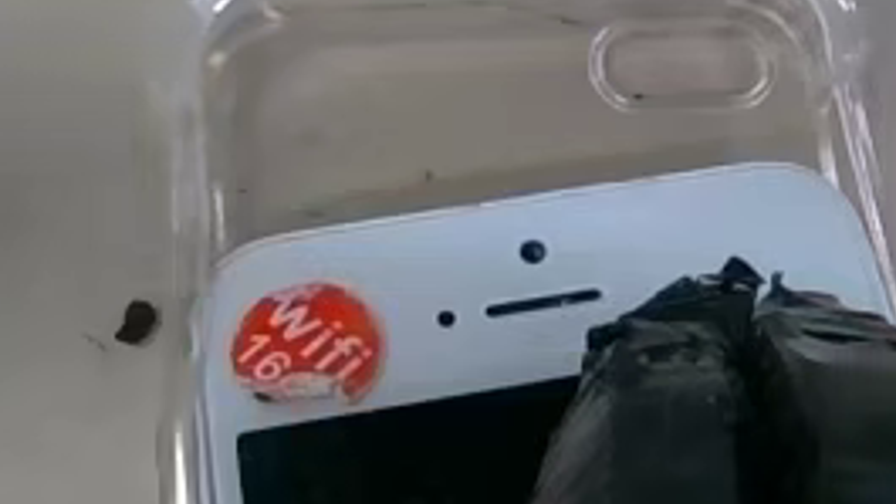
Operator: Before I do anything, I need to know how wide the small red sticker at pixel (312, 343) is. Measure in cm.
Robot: 1.1 cm
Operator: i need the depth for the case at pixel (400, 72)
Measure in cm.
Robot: 11.9 cm
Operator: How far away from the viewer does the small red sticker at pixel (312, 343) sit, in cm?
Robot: 10.0 cm
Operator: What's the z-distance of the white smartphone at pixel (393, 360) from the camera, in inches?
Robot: 4.0 in
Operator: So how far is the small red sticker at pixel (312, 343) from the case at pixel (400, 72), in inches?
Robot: 1.2 in
